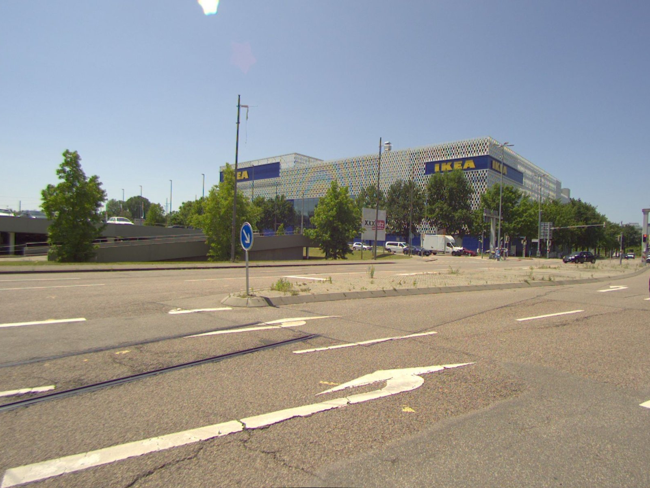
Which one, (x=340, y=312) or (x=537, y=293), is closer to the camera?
(x=340, y=312)

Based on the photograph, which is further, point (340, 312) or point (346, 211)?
point (346, 211)

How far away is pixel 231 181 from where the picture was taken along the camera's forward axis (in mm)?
33736

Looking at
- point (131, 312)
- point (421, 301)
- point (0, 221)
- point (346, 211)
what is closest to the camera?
point (131, 312)

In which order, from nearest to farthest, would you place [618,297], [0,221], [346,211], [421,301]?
[421,301] → [618,297] → [0,221] → [346,211]

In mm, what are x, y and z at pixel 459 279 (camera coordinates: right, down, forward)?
(4722, 1223, 14196)

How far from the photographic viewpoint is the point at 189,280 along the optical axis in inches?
531

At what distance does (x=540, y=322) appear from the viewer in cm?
789

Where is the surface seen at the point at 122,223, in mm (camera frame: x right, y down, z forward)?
(-20374, -1992, 39837)

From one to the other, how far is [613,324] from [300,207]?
6630 centimetres

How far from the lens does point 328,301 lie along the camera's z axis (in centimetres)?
963

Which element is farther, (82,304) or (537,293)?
(537,293)

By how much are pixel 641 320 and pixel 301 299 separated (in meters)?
7.22

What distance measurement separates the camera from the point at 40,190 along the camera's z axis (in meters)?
23.6

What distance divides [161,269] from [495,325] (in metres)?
15.6

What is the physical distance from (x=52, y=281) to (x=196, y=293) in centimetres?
574

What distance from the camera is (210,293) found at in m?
10.4

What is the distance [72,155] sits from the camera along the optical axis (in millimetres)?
24151

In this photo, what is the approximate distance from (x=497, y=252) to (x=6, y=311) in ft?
180

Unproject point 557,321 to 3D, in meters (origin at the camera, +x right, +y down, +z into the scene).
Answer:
(4.71, 1.50, 8.20)

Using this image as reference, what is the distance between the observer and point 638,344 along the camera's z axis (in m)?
6.28

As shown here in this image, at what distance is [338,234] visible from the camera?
136ft

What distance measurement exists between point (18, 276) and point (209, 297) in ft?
31.0
